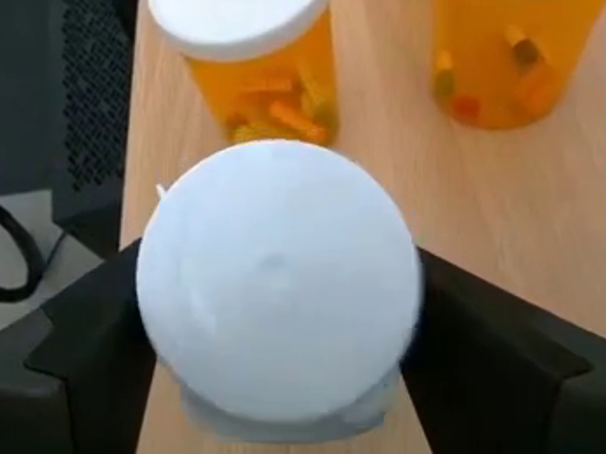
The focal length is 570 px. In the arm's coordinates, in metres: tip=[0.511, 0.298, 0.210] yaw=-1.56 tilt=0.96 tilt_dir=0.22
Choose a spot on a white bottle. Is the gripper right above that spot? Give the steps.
White bottle: at (277, 284)
Where the gripper would land: (272, 271)
Gap right in the picture ≈ 0.008 m
Gap up in the picture ≈ -0.016 m
Picture right, in the arm's axes = (cos(yaw), sin(yaw)) = (cos(-1.56), sin(-1.56)) = (0.011, -1.000)
Picture up, in the arm's axes = (-sin(yaw), cos(yaw)) = (1.000, 0.011)
Move = gap right · picture right + gap up · picture up = 0.008 · (0.011, -1.000) + (-0.016) · (1.000, 0.011) = (-0.016, -0.008) m
Goal = tip + move = (0.511, 0.298) + (-0.016, -0.008) = (0.495, 0.290) m
Length of the move = √((-0.016)² + (-0.008)²) = 0.018 m
Lined up (within 0.02 m)? 0.018 < 0.02, so yes
